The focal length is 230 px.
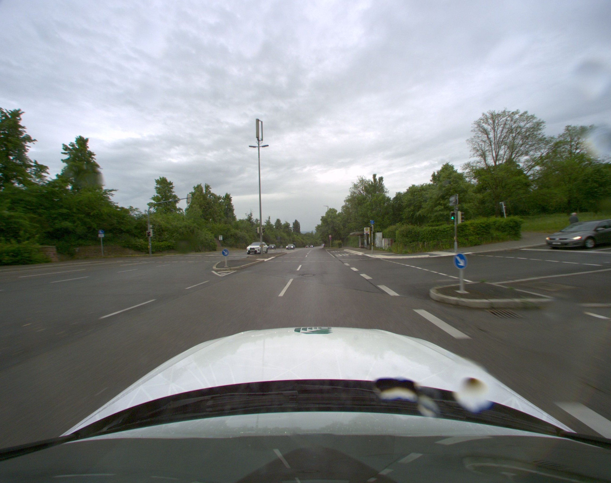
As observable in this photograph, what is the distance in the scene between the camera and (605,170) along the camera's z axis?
78.4 feet

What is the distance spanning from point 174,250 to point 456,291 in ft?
113

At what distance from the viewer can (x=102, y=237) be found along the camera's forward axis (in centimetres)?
2402

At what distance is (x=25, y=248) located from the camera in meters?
16.3

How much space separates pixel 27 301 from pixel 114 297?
2273 mm

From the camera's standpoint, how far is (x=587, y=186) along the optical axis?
79.3 ft

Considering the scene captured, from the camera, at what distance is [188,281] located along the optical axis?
30.1 feet

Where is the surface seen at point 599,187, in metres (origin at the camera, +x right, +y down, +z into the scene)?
(29.94, -5.34, 23.67)

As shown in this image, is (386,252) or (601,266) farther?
(386,252)

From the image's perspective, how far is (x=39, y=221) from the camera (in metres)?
18.8

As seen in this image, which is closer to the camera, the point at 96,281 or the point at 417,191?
the point at 96,281

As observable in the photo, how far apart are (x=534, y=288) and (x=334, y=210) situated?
5331 cm

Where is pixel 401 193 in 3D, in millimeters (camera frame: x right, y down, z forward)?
(13383, -6721, 33400)

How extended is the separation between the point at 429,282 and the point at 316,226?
61730 mm

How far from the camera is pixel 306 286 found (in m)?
8.09

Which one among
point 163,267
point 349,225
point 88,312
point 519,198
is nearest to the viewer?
point 88,312

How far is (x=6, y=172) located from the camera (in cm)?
2619

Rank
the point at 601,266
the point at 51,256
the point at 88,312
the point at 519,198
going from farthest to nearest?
the point at 519,198
the point at 51,256
the point at 601,266
the point at 88,312

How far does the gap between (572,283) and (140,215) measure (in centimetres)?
3614

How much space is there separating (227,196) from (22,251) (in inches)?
2611

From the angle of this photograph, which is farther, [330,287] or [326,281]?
[326,281]

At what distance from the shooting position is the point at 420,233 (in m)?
19.8

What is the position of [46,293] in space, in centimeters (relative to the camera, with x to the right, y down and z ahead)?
(-857, 171, 745)
